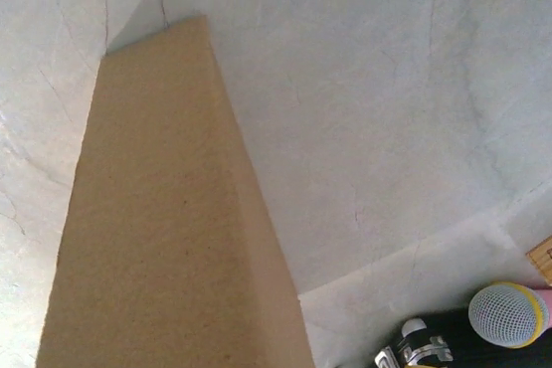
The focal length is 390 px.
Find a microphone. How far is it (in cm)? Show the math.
Location: (510, 314)
Opposite edges: (518, 283), (518, 348)
Size in the image = 348 − 283 = 65 px
Actual size ≈ 5.0 cm
Distance from the camera = focal length × actual size ÷ size in the image = 390 × 5.0 ÷ 65 = 30.0 cm
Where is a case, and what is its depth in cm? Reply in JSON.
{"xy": [490, 362], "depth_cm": 32.1}
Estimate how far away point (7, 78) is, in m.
0.138
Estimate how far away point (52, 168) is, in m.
0.171
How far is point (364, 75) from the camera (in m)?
0.161
